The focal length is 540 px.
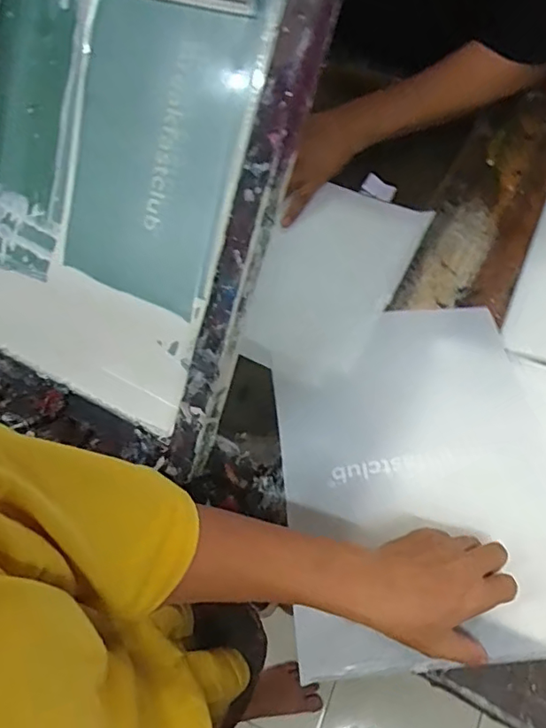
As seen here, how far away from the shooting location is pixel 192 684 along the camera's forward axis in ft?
1.452

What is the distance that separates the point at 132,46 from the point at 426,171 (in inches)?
15.88

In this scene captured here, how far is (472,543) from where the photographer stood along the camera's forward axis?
0.441m

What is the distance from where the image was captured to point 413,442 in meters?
0.517

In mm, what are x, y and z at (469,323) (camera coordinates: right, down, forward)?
(206, -42, 551)

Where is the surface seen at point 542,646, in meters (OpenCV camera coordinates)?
(0.223, 0.232, 0.424)

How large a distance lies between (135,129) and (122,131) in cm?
1.6

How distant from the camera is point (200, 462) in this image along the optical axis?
0.510 m

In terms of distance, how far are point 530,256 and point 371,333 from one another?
0.221m

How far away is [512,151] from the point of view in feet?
2.333

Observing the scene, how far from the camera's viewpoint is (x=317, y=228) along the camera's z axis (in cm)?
66.7

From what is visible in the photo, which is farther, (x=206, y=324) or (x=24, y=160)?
(x=24, y=160)

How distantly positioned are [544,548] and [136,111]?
52.2cm

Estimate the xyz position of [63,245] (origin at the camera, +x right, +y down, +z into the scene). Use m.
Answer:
(-0.208, -0.119, 0.566)

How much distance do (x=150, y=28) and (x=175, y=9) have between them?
0.089 ft

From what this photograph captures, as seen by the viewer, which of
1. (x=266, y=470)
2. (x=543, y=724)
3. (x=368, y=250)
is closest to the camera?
(x=543, y=724)

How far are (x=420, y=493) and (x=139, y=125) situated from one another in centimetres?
41.7

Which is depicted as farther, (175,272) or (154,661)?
(175,272)

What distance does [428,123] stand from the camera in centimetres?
71.8

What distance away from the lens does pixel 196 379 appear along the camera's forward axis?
1.574ft

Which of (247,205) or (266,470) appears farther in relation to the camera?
(266,470)

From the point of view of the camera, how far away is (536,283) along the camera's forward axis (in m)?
0.602

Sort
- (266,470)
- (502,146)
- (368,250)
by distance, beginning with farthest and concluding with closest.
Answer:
(502,146) → (368,250) → (266,470)
